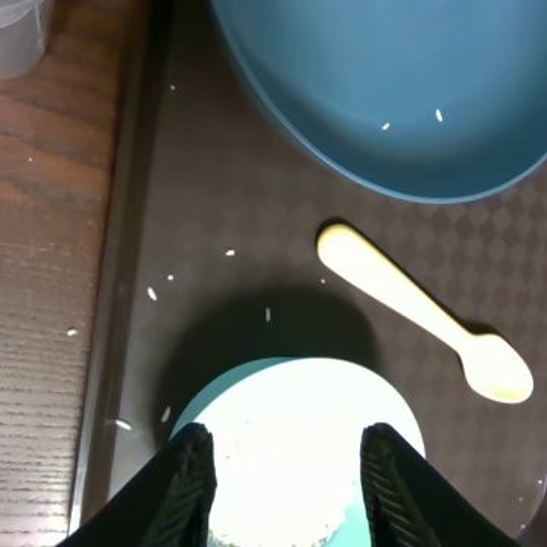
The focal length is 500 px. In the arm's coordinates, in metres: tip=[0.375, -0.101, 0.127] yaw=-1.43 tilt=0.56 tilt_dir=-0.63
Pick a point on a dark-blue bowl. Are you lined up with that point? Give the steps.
Dark-blue bowl: at (426, 90)
Where the gripper would land: (161, 331)
Offset right in the image ≈ 0.133 m
Offset up in the image ≈ 0.119 m
Image right, in the arm's axes = (cos(yaw), sin(yaw)) = (cos(-1.43), sin(-1.43)) = (0.140, -0.990)
Image up, in the arm's axes = (-sin(yaw), cos(yaw)) = (0.990, 0.140)
Move = offset right × image right + offset up × image up = 0.133 × (0.140, -0.990) + 0.119 × (0.990, 0.140) = (0.136, -0.115) m
New position = tip + move = (0.375, -0.101) + (0.136, -0.115) = (0.511, -0.216) m
Distance to move = √(0.136² + (-0.115)²) = 0.178 m
Lined up (within 0.02 m)? 0.178 ≥ 0.02, so no
